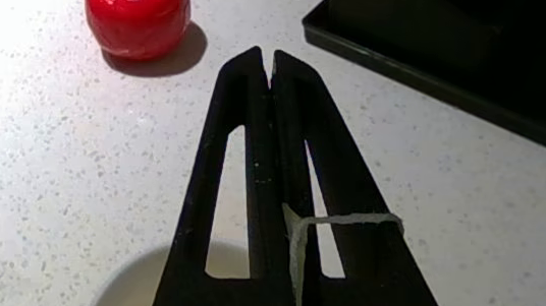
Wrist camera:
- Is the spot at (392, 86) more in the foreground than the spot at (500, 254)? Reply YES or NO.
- NO.
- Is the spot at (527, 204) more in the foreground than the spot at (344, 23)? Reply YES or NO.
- YES.
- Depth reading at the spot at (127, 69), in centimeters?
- Approximately 47.8 centimeters.
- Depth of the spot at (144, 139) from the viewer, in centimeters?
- Approximately 43.4 centimeters.
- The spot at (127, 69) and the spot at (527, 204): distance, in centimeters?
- Approximately 28.2 centimeters.
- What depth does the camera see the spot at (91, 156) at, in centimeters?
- Approximately 42.2 centimeters.
